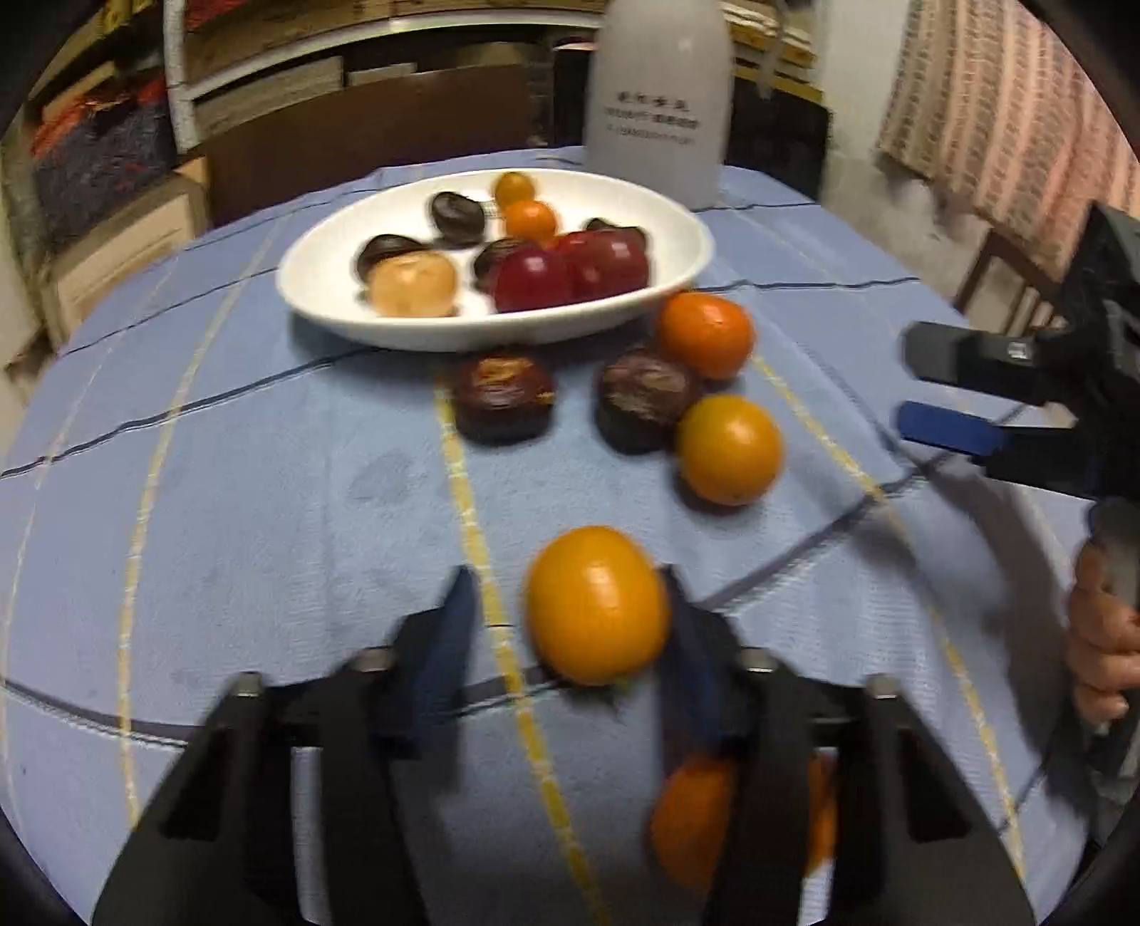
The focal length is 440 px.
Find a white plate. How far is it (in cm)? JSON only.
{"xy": [318, 281], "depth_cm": 21.1}
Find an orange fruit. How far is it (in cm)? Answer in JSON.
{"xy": [596, 592], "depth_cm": 9.6}
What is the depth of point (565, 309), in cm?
15.5
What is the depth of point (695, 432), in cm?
13.6
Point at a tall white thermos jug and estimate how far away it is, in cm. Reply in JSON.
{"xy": [659, 97], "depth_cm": 26.7}
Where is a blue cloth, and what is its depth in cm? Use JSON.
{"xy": [303, 522], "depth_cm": 13.7}
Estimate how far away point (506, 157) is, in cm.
44.8
